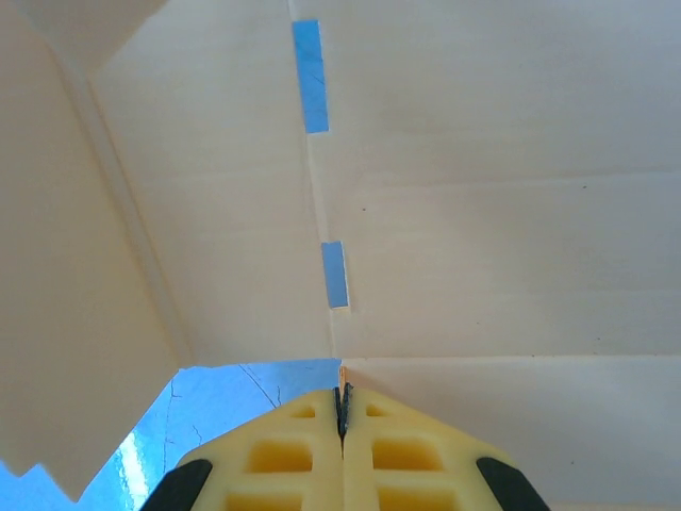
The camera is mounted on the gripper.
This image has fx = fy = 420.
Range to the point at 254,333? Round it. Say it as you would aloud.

five inches

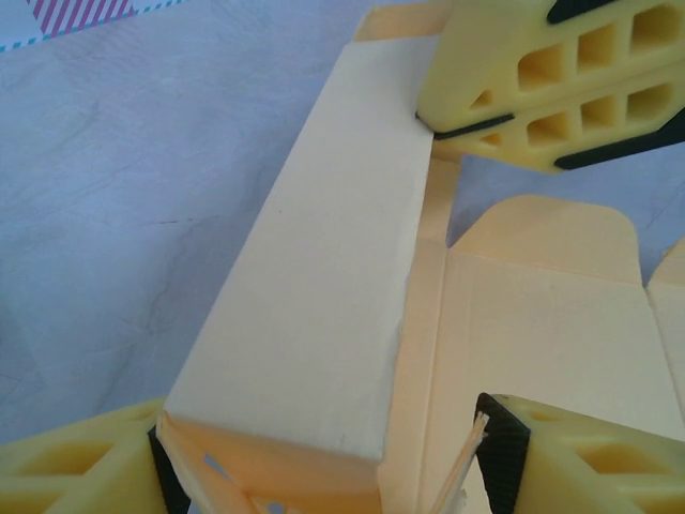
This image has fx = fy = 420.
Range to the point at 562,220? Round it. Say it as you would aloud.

nine inches

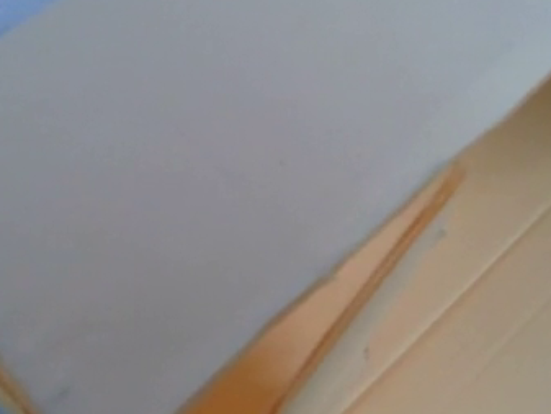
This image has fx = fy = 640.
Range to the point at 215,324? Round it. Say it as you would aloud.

two inches

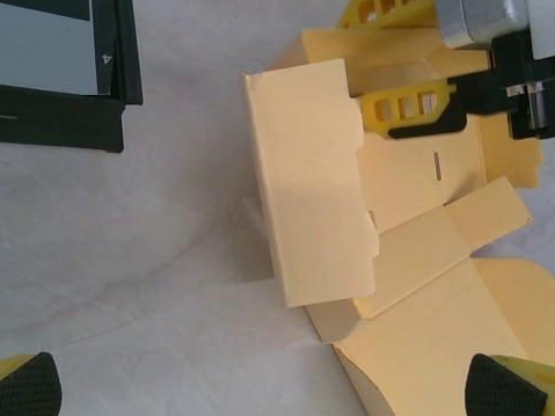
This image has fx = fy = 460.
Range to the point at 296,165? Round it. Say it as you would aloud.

seven inches

